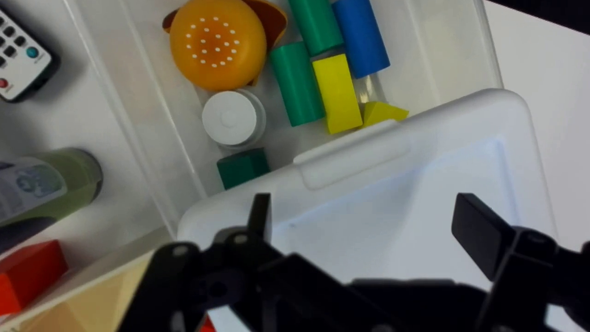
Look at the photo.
Point to the toy burger.
Answer: (x=218, y=46)
Camera-to-spot at (x=138, y=224) range, in m? Digits only.
Answer: 0.280
The spot at (x=464, y=148): less than 0.37 m from camera? (Y/N)
Answer: Y.
does the box at (x=442, y=60) sit further than 0.14 m away from the lens
(Y/N)
Answer: Y.
